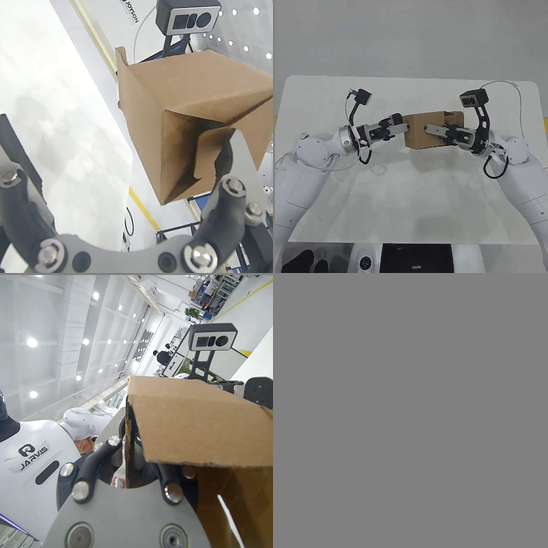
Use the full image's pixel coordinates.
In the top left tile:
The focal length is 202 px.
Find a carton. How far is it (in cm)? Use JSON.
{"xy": [202, 93], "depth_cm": 11.4}
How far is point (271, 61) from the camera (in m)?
4.94
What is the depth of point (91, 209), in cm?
39.4
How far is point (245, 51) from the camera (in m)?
5.65
